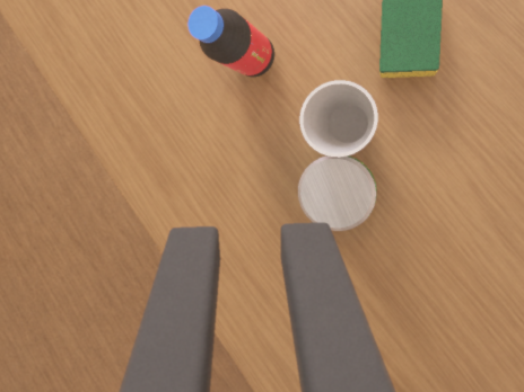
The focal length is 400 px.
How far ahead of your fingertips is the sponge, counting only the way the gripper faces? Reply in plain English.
344 mm.
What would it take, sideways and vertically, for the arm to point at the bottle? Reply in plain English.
11 mm left and 15 mm up, then it's aligned.
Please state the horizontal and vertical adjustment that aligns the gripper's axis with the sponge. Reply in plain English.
Shift it 169 mm right and 25 mm up.
